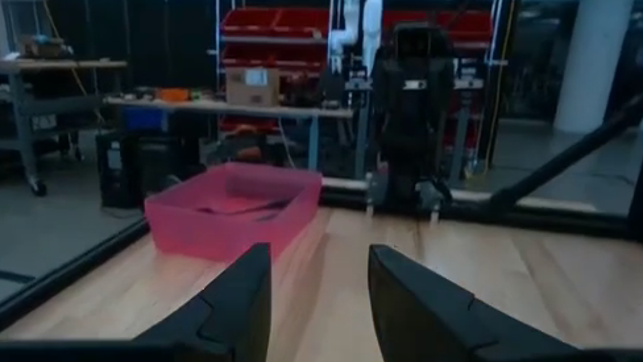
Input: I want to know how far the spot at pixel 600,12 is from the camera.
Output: 444.7cm
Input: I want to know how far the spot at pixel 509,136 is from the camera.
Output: 470.0cm
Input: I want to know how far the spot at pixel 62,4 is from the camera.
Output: 426.5cm
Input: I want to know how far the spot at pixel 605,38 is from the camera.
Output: 446.8cm
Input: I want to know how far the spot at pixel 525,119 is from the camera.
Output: 474.5cm
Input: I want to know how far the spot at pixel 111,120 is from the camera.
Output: 367.1cm
